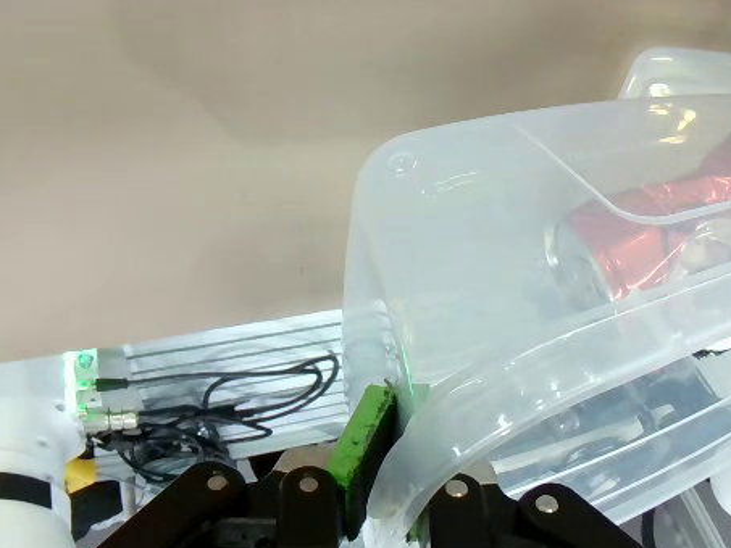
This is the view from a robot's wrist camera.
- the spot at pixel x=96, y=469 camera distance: 67.6 cm
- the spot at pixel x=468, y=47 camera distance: 28.9 cm
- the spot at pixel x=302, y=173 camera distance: 31.8 cm
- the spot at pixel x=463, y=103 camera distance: 31.6 cm
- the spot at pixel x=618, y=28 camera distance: 30.4 cm
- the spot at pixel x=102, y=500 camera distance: 73.9 cm
